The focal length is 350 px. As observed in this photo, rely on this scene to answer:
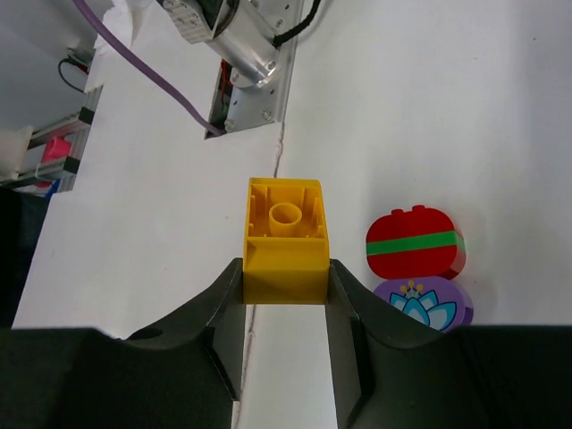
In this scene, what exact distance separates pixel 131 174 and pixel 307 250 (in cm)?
50.7

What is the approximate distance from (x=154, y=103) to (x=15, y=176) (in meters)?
0.514

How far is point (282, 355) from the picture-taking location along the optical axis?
0.315m

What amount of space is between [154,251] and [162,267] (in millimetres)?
33

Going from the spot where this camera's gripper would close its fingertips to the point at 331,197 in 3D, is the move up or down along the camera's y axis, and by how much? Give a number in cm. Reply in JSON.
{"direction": "up", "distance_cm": 4.2}

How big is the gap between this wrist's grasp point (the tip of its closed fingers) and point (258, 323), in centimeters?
20.9

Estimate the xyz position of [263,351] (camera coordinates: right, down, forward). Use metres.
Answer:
(-0.027, 0.124, 0.328)

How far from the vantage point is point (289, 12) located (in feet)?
1.396

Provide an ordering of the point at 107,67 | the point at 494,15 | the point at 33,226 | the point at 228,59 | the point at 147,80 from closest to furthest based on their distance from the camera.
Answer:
1. the point at 494,15
2. the point at 228,59
3. the point at 147,80
4. the point at 107,67
5. the point at 33,226

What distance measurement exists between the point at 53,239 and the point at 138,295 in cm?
33.7

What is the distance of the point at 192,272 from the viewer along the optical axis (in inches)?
16.12

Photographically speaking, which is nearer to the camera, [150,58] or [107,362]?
[107,362]

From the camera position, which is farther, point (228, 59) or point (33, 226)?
point (33, 226)

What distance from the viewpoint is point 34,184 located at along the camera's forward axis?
84.6cm

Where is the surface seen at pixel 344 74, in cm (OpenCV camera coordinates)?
(5.4, -14.9, 36.2)

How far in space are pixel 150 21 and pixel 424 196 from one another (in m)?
0.662

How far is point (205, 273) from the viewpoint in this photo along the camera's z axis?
0.396 meters

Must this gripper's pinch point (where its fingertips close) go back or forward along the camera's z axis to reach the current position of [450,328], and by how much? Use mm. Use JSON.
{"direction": "forward", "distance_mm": 71}

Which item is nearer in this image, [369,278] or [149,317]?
[369,278]

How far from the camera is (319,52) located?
39.3 cm

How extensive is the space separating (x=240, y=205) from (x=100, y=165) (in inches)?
15.37

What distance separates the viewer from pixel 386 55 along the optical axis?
338 mm

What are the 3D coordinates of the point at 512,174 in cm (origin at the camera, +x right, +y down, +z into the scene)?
(15.6, -3.1, 24.6)

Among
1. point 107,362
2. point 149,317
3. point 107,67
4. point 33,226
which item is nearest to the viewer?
point 107,362

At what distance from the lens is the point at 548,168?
0.769ft

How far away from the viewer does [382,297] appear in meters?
0.246

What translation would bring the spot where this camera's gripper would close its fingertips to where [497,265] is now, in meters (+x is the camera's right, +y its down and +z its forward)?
(0.142, 0.010, 0.088)
